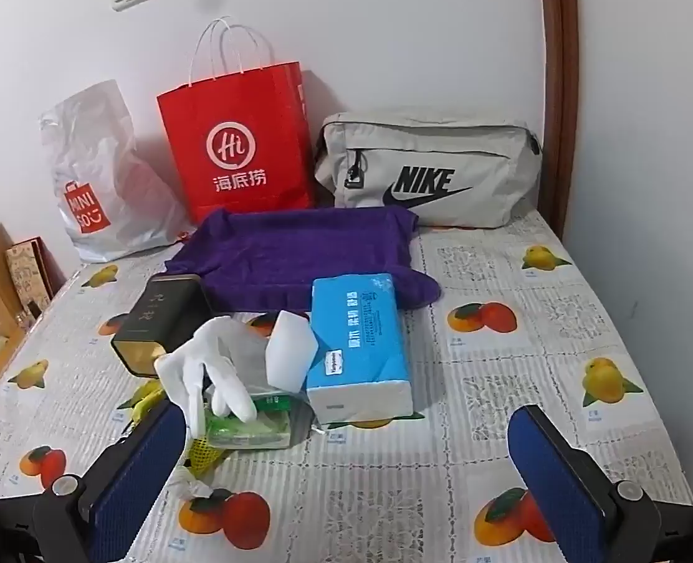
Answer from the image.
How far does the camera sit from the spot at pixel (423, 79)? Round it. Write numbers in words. sixty-four centimetres
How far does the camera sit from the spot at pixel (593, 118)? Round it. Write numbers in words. fifty-five centimetres
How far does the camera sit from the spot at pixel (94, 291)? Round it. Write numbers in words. fifty-seven centimetres
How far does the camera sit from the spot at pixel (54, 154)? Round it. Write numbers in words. forty-eight centimetres
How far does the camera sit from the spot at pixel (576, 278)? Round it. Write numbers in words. forty-seven centimetres
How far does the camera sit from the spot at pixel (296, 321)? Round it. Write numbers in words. thirty-seven centimetres
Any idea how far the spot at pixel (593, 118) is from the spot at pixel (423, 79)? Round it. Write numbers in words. thirty-three centimetres
